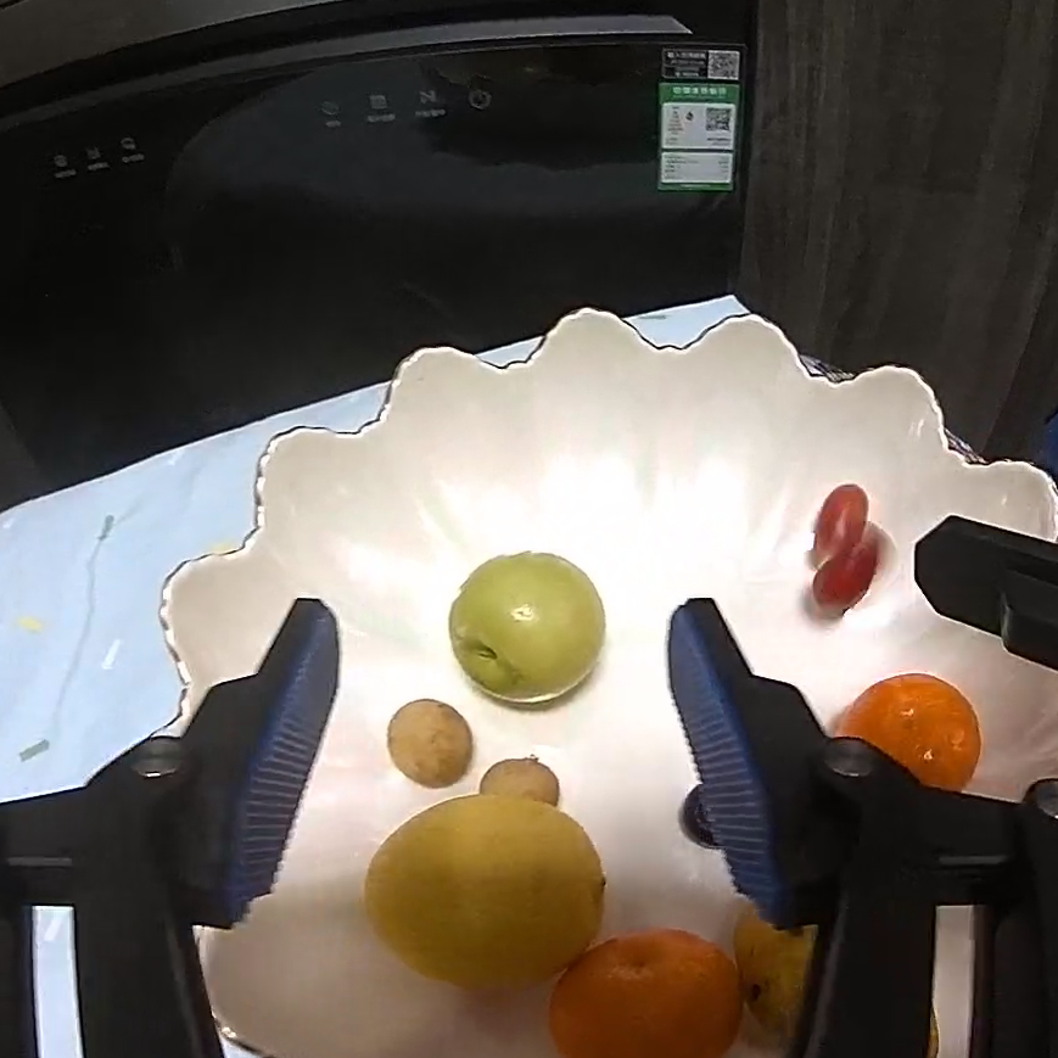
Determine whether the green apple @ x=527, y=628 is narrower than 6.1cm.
Yep
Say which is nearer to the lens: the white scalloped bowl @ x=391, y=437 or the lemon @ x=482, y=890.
The lemon
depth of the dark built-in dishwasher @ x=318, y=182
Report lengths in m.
0.415m
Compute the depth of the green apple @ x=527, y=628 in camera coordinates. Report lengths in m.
0.211m
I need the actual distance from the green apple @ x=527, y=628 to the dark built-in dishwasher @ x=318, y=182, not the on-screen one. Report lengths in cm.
30.9cm
